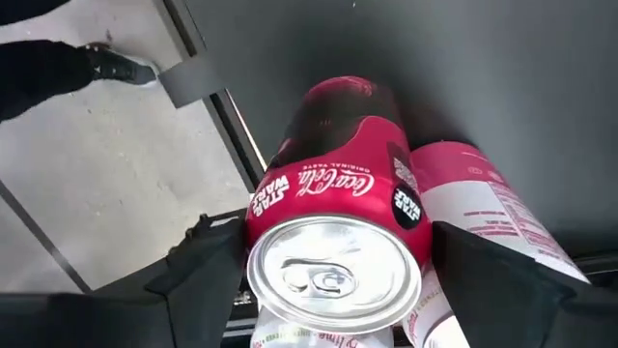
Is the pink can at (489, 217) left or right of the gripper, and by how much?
I'd say 59 mm to the right.

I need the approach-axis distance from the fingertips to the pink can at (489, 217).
That'd be 13 mm.

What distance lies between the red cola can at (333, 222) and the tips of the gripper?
I estimate 26 mm.

